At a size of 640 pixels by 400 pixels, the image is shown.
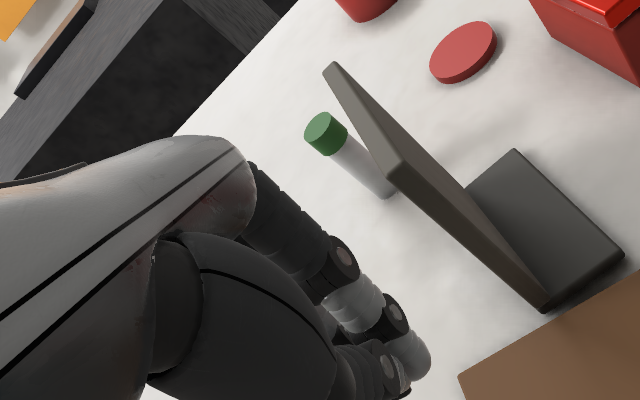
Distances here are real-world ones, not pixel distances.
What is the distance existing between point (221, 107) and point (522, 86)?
18.35 inches

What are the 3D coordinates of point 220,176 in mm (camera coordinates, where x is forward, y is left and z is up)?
(115, 22, 5)

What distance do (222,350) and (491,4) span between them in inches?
16.56

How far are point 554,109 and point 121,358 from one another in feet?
1.061

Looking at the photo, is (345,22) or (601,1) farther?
(345,22)

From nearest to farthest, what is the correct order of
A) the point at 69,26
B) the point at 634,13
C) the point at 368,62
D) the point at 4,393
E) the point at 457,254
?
1. the point at 4,393
2. the point at 634,13
3. the point at 457,254
4. the point at 368,62
5. the point at 69,26

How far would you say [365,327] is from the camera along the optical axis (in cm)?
15.6

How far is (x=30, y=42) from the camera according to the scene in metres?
3.446

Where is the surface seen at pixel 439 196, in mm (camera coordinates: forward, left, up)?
(201, -46, 1)

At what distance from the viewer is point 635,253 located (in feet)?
0.826

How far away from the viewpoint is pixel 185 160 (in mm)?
109

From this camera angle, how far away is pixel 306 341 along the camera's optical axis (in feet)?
0.322

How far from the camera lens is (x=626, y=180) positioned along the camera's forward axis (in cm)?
27.4

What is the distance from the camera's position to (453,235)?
0.215m

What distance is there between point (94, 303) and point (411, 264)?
29.5cm

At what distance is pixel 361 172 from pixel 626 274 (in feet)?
0.588

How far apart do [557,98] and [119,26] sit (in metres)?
0.908

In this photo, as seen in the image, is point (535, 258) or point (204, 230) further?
point (535, 258)

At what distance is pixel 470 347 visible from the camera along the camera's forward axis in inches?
11.26

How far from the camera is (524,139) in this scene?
1.095 ft

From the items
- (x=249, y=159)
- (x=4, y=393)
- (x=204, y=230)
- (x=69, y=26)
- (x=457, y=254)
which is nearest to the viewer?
(x=4, y=393)

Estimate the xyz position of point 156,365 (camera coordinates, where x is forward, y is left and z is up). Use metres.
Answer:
(0.083, 0.026, -0.026)
